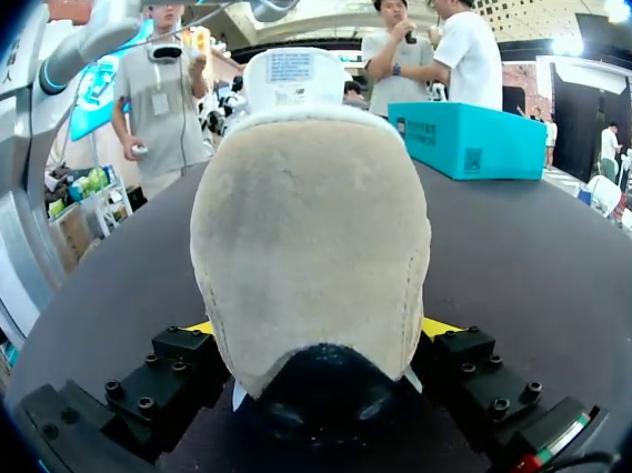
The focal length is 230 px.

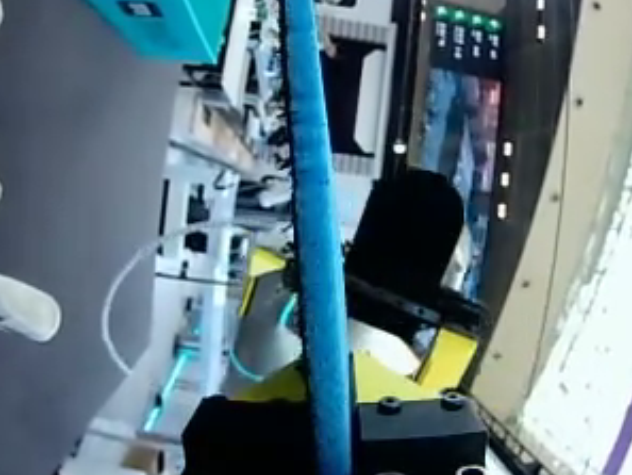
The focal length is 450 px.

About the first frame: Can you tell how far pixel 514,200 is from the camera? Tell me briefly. Close to 26.7 cm.
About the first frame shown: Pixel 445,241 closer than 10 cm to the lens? No.
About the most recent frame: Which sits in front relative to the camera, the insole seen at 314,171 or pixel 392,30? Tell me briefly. The insole seen at 314,171, it seems.
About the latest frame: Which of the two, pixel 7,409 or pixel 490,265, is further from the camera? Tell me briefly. Pixel 490,265 lies farther out.
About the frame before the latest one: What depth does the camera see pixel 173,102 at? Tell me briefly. Maybe 77.8 cm.
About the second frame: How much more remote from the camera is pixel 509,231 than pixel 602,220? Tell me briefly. Roughly 133.4 cm farther from the camera.
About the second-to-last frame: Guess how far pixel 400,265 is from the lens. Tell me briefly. Looks like 5.9 cm.
